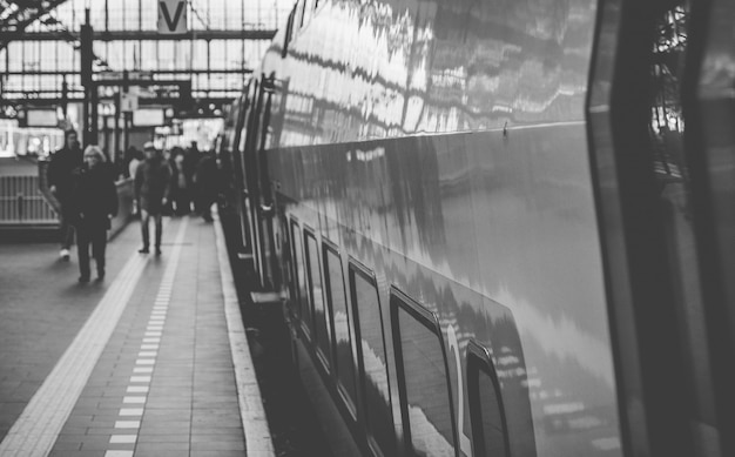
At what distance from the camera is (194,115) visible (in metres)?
62.6

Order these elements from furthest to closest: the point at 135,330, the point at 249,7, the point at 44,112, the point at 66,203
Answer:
the point at 249,7
the point at 44,112
the point at 66,203
the point at 135,330

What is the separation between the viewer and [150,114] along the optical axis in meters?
38.9

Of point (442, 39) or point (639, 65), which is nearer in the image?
point (639, 65)

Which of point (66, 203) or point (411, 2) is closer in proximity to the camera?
point (411, 2)

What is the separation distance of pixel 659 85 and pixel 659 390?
45 centimetres

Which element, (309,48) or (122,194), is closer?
(309,48)

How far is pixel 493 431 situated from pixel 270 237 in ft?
28.5

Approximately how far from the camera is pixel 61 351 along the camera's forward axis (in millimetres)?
11297

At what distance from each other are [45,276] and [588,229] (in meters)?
16.1

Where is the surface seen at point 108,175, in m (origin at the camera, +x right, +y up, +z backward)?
(-3.53, 0.72, -17.12)

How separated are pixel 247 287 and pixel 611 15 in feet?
50.8

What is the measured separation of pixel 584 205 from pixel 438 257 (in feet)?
4.26

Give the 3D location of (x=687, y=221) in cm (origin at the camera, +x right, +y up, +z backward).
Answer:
(45, 1, -178)

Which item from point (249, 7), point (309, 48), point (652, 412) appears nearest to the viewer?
point (652, 412)

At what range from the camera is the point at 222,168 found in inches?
1382

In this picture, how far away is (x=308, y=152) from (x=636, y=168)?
513 centimetres

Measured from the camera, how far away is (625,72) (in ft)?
6.22

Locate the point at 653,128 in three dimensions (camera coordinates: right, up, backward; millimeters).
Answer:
(427, 149, -1872)

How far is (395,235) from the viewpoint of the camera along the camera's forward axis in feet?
13.4

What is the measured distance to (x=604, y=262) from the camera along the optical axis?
1.95m

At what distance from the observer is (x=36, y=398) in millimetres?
9133

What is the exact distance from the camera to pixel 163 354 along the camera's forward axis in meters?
11.3
